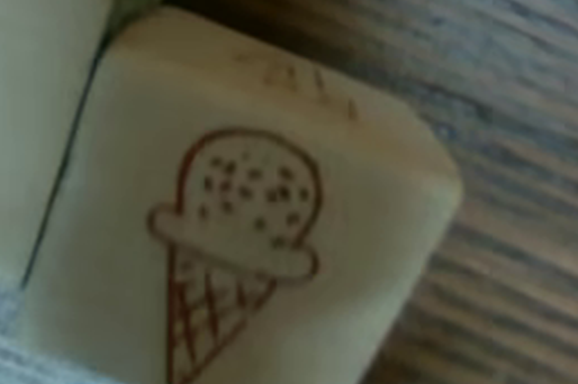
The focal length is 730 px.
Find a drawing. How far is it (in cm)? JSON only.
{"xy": [232, 227], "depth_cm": 5.9}
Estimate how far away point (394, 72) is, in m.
0.082
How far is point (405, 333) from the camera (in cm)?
9.4
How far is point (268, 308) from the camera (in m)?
0.061
